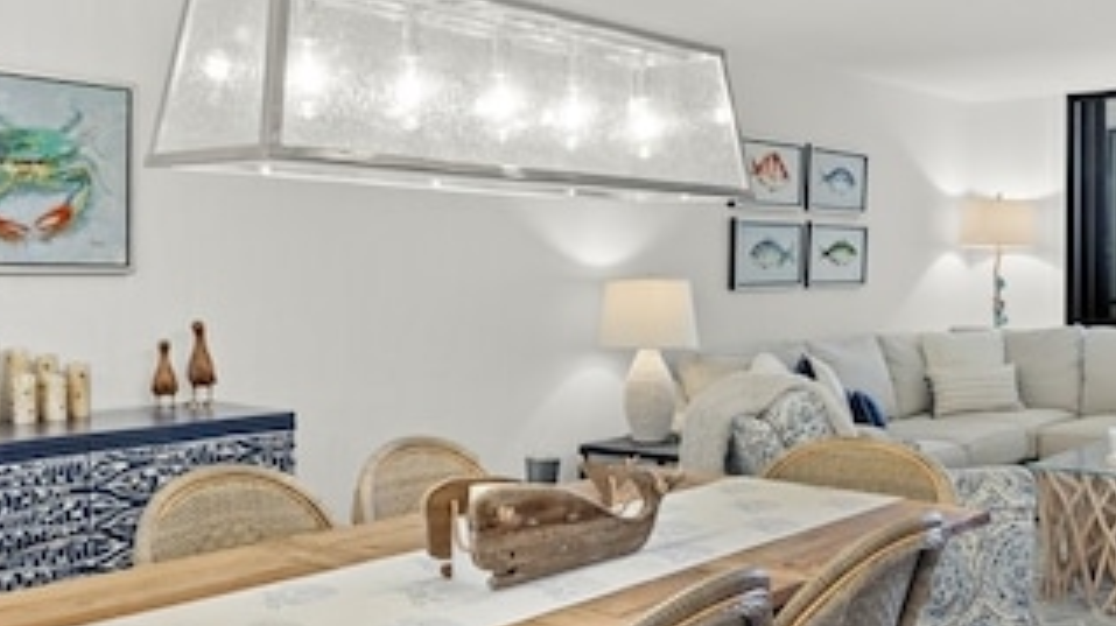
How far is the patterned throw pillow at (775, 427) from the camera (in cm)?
425.0
